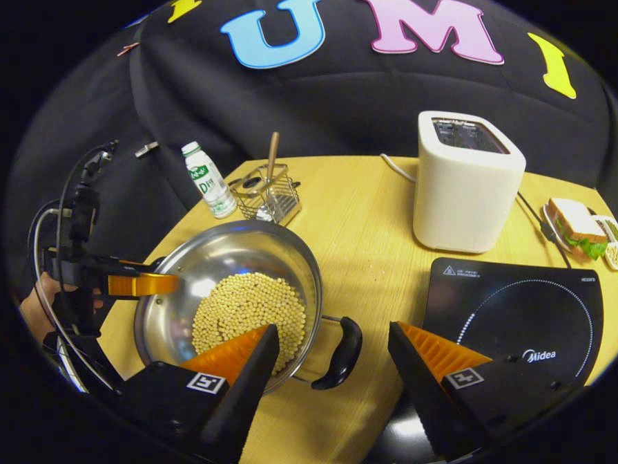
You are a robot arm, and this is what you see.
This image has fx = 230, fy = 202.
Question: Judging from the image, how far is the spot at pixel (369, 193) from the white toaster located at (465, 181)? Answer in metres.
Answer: approximately 0.253 m

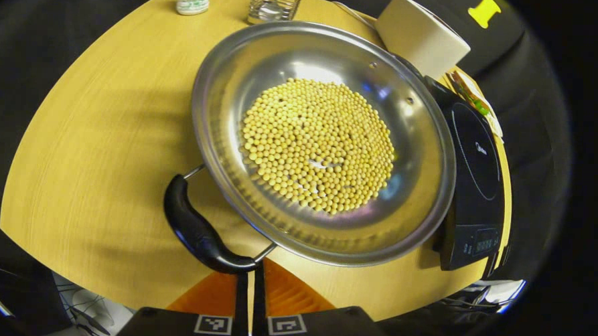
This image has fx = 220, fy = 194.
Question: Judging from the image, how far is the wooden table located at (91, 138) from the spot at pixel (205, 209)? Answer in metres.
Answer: approximately 0.156 m

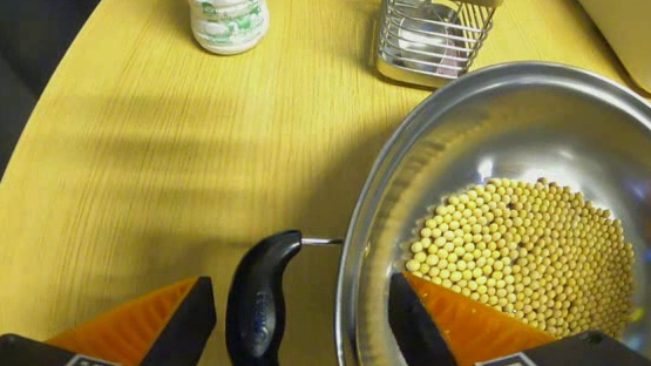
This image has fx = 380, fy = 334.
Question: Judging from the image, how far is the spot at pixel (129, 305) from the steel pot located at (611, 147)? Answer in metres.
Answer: approximately 0.296 m

